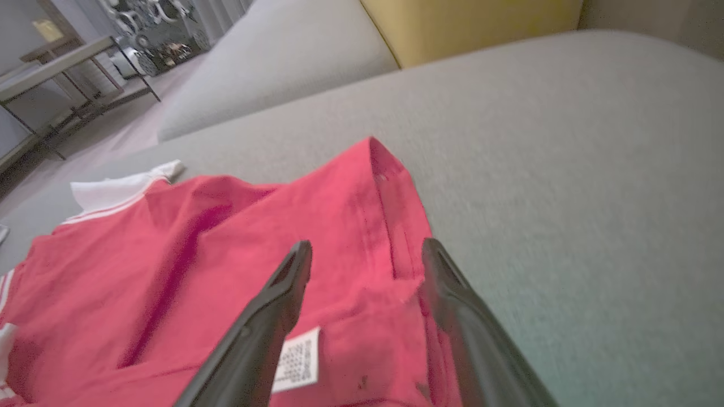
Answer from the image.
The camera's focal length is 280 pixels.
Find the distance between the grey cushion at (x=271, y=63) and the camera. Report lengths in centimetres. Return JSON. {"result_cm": 59.9}
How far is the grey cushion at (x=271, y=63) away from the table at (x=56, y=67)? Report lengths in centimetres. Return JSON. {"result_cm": 180.3}
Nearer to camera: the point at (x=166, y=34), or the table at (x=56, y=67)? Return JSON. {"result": "table at (x=56, y=67)"}
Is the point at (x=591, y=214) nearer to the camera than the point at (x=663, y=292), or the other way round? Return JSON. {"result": "point at (x=663, y=292)"}
